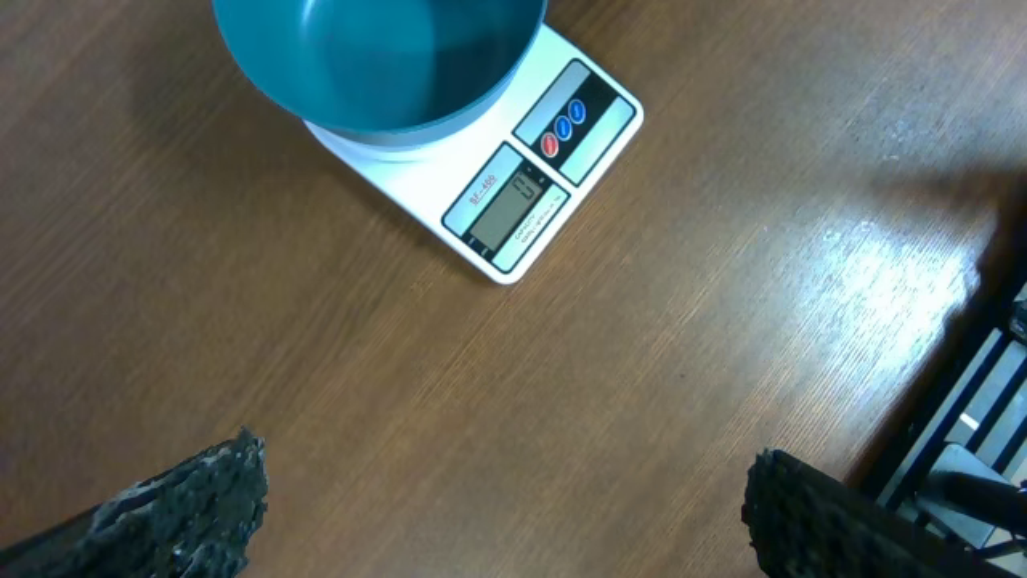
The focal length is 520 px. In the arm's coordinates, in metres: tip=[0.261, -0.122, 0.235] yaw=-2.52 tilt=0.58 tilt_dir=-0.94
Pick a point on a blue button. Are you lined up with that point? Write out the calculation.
Blue button: at (575, 106)
Going straight down, the gripper lands at: (514, 387)
Offset right in the picture ≈ 0.039 m
Offset up in the picture ≈ 0.181 m
Picture right, in the arm's axes = (cos(yaw), sin(yaw)) = (cos(-2.52), sin(-2.52)) = (-0.813, -0.582)
Picture up, in the arm's axes = (-sin(yaw), cos(yaw)) = (0.582, -0.813)
Move = offset right × picture right + offset up × picture up = 0.039 × (-0.813, -0.582) + 0.181 × (0.582, -0.813) = (0.074, -0.170) m
Target = tip + move = (0.261, -0.122) + (0.074, -0.170) = (0.335, -0.292) m
Length of the move = √(0.074² + (-0.170)²) = 0.185 m
Lined up (within 0.02 m)? 0.185 ≥ 0.02, so no
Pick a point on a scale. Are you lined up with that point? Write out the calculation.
Scale: at (493, 185)
Going straight down, the gripper lands at: (514, 387)
Offset right in the picture ≈ -0.014 m
Offset up in the picture ≈ 0.128 m
Picture right, in the arm's axes = (cos(yaw), sin(yaw)) = (cos(-2.52), sin(-2.52)) = (-0.813, -0.582)
Picture up, in the arm's axes = (-sin(yaw), cos(yaw)) = (0.582, -0.813)
Move = offset right × picture right + offset up × picture up = -0.014 × (-0.813, -0.582) + 0.128 × (0.582, -0.813) = (0.086, -0.096) m
Target = tip + move = (0.261, -0.122) + (0.086, -0.096) = (0.347, -0.218) m
Length of the move = √(0.086² + (-0.096)²) = 0.129 m
Lined up (within 0.02 m)? 0.129 ≥ 0.02, so no
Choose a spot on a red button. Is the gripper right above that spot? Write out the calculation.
Red button: at (551, 145)
Going straight down, the gripper lands at: (514, 387)
Offset right in the picture ≈ 0.023 m
Offset up in the picture ≈ 0.156 m
Picture right, in the arm's axes = (cos(yaw), sin(yaw)) = (cos(-2.52), sin(-2.52)) = (-0.813, -0.582)
Picture up, in the arm's axes = (-sin(yaw), cos(yaw)) = (0.582, -0.813)
Move = offset right × picture right + offset up × picture up = 0.023 × (-0.813, -0.582) + 0.156 × (0.582, -0.813) = (0.072, -0.140) m
Target = tip + move = (0.261, -0.122) + (0.072, -0.140) = (0.333, -0.262) m
Length of the move = √(0.072² + (-0.140)²) = 0.157 m
Lined up (within 0.02 m)? 0.157 ≥ 0.02, so no
